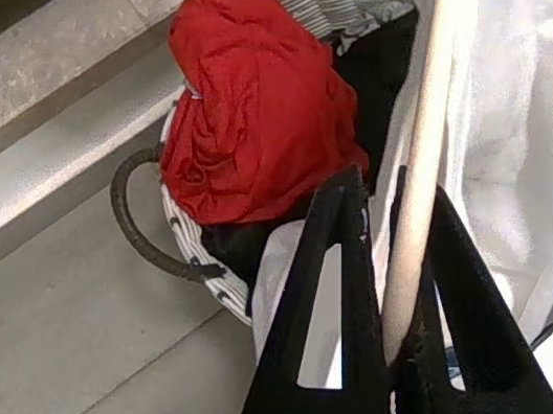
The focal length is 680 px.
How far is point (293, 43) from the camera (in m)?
0.610
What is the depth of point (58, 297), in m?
0.906
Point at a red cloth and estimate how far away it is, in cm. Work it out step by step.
Pixel: (259, 142)
Opposite edges: (174, 117), (346, 84)
Span in the image = √((346 − 174)² + (117 − 84)²) = 175 px
Real span ≈ 15.8 cm
Depth = focal length × real span ÷ span in the image = 680 × 15.8 ÷ 175 = 61.4 cm
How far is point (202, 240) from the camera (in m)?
0.626
